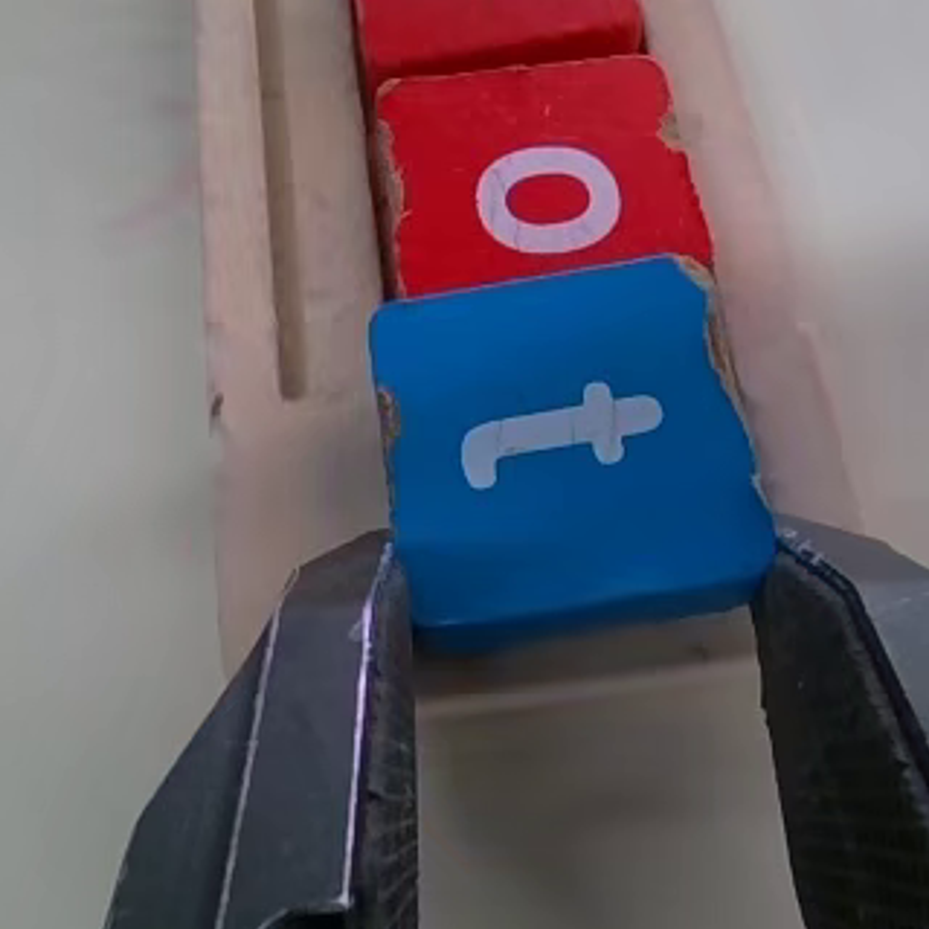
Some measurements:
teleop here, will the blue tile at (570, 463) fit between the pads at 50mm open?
yes
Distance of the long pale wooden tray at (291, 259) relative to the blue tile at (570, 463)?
43mm
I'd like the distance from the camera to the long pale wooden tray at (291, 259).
121mm
